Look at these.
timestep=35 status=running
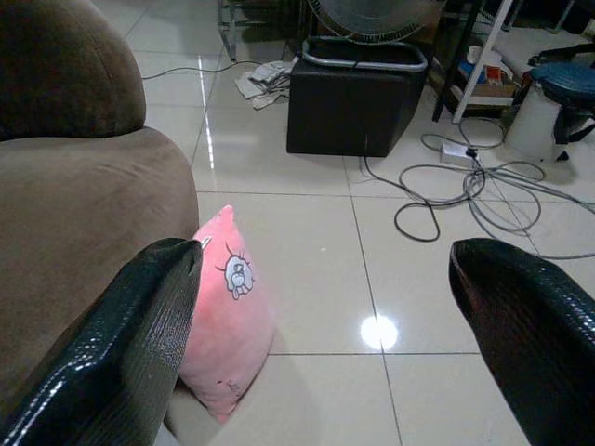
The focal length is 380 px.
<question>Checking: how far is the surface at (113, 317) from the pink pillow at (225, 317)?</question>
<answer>57 cm</answer>
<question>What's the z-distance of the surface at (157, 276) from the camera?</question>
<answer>7 cm</answer>
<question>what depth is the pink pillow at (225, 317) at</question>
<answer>61 cm</answer>
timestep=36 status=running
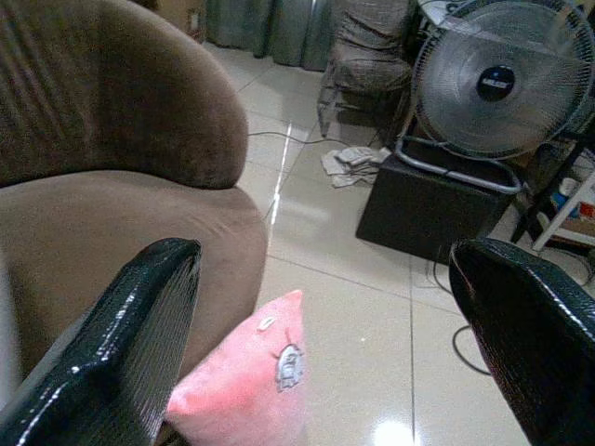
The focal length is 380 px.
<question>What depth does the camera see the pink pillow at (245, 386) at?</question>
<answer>53 cm</answer>
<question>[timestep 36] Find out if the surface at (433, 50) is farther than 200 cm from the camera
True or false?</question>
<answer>false</answer>
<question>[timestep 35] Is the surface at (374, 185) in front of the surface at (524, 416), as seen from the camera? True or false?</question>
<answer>false</answer>
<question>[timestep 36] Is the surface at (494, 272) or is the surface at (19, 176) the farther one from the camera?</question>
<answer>the surface at (19, 176)</answer>
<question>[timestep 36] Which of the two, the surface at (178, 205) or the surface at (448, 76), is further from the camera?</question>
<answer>the surface at (448, 76)</answer>
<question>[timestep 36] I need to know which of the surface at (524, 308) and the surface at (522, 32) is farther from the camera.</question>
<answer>the surface at (522, 32)</answer>
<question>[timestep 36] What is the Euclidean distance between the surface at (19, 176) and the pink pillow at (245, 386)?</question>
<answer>61 cm</answer>
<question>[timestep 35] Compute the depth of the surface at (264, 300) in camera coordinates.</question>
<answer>75 cm</answer>
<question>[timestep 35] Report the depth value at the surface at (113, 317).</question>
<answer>6 cm</answer>
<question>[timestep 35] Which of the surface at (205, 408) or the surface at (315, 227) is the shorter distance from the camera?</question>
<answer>the surface at (205, 408)</answer>
